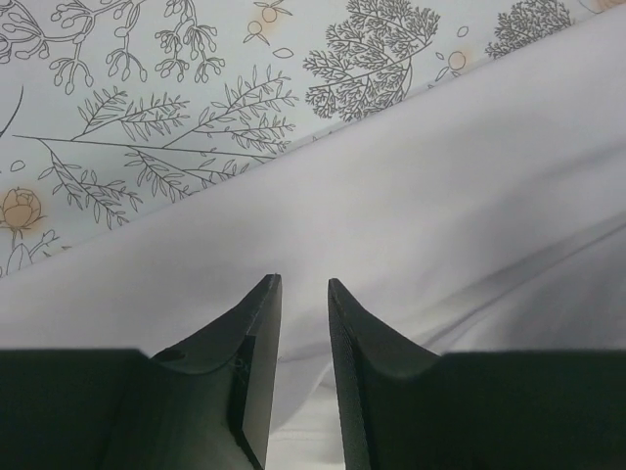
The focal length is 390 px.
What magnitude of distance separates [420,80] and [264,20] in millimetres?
81

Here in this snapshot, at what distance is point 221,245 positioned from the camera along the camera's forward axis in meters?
0.194

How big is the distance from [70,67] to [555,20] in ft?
0.774

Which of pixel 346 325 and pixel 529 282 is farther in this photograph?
pixel 529 282

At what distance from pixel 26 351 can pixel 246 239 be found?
6.39 inches

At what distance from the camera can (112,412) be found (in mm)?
30

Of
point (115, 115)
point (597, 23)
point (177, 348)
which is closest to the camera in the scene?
point (177, 348)

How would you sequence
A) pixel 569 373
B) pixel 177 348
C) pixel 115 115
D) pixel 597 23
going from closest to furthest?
pixel 569 373 → pixel 177 348 → pixel 115 115 → pixel 597 23

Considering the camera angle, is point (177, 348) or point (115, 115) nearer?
point (177, 348)

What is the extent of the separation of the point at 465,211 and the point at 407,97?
69mm

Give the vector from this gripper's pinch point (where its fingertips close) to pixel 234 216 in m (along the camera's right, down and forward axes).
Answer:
(-0.034, -0.029, 0.043)

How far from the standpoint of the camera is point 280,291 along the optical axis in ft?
0.444

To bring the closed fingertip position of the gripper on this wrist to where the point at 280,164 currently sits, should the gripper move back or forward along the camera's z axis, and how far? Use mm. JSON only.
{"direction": "forward", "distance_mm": 40}

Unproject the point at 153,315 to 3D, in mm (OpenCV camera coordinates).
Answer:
(-78, 40, 197)

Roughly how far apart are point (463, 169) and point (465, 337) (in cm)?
9.8

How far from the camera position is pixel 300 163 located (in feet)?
0.626

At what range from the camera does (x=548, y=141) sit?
208mm

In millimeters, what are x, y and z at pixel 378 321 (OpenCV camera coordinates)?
(19, 21, 98)

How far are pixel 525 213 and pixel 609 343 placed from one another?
11.2 cm

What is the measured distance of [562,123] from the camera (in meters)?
0.207

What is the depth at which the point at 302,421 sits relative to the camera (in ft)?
0.731

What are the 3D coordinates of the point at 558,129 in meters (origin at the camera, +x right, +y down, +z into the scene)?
(0.139, -0.060, 0.208)

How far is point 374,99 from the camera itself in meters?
0.190

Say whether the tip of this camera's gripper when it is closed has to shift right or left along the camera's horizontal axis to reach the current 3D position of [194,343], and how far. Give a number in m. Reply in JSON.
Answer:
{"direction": "left", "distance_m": 0.023}

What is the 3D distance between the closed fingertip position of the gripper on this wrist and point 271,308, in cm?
3.8

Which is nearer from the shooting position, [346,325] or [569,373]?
[569,373]

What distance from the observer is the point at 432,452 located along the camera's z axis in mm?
34
